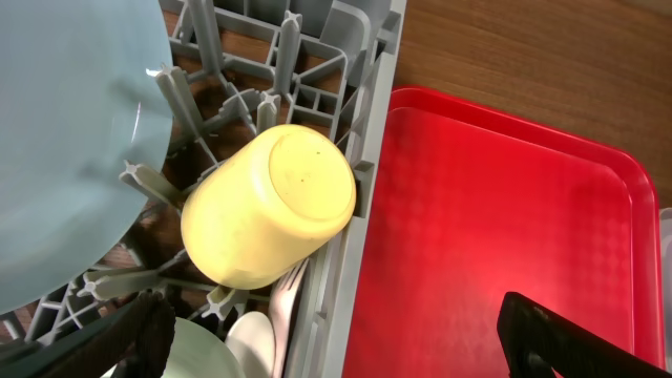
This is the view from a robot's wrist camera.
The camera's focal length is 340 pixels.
| the pale blue plate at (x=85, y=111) along-axis offset from the gripper tips | 4 inches |
| Image up/down needed from the gripper axis for the pale blue plate | Up |
| side shift to align with the pale blue plate | 5 inches to the left |
